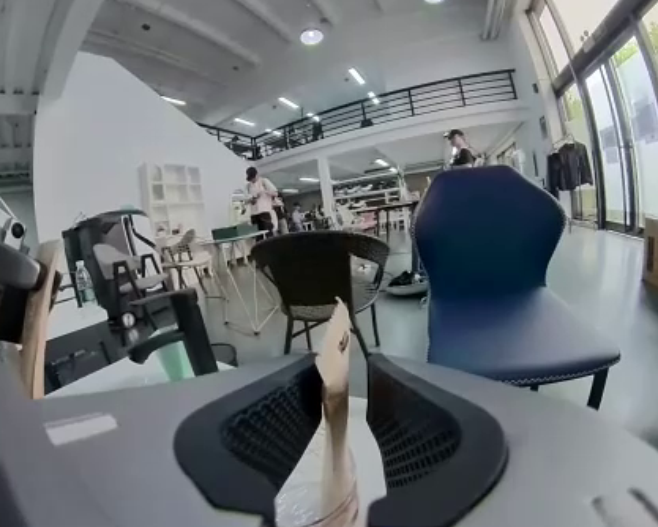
At what distance from the camera does the spot at (x=155, y=138) appear? Answer in m.
3.02 m
Which is the more faraway one, the spot at (x=521, y=78) or the spot at (x=259, y=74)?
The spot at (x=259, y=74)
How far do you reckon the spot at (x=474, y=78) is from the spot at (x=521, y=78)? Answer in m.
1.13 m
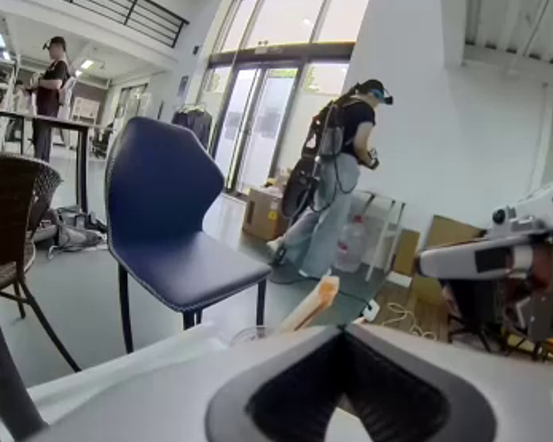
At what distance from the camera does the spot at (x=287, y=7) appear? Answer in m.
3.46 m
Which is the more faraway one, the spot at (x=435, y=169) or the spot at (x=368, y=59)?
The spot at (x=368, y=59)
How far do you reckon the spot at (x=284, y=10) is from the spot at (x=434, y=267)? Answer in m.
5.06 m
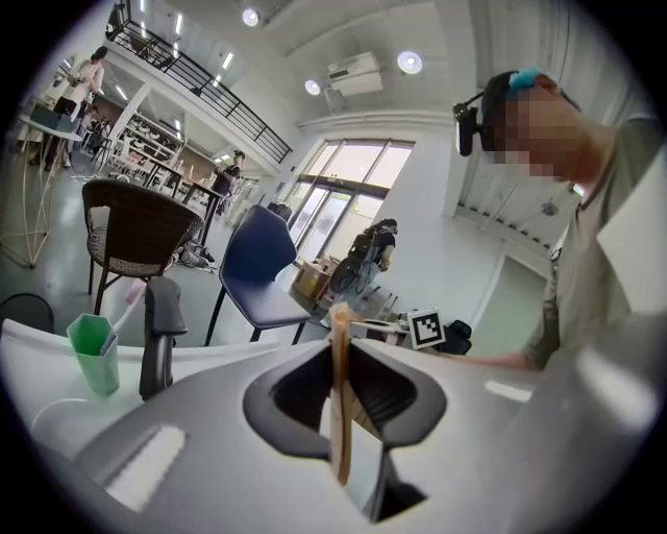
At what distance from the camera does the spot at (x=340, y=189) appear? Answer in m.
3.91 m
Which is the more faraway one, the spot at (x=373, y=195) or the spot at (x=413, y=204)?
The spot at (x=373, y=195)
How far do you reckon the spot at (x=211, y=241) is from the spot at (x=431, y=162)? Answer in m.
4.55 m
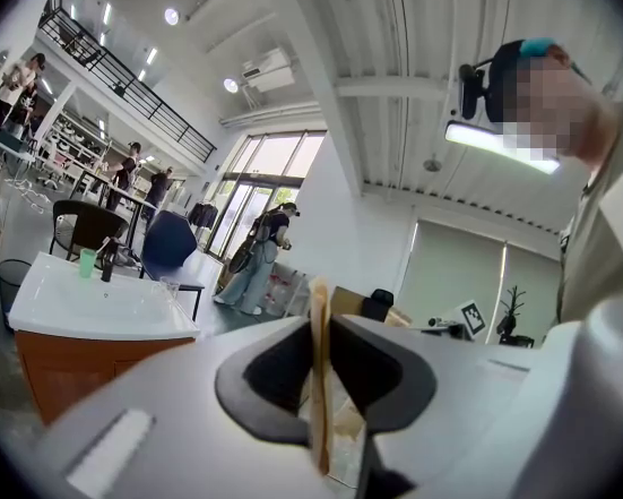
At what distance from the camera does the spot at (x=290, y=286) appear? Answer in m.
2.61 m
Which is the more faraway one, the spot at (x=213, y=115) or the spot at (x=252, y=295)?
The spot at (x=213, y=115)
How far do you reckon the spot at (x=172, y=277) is from the spot at (x=290, y=286)? Answer in m.
1.79 m
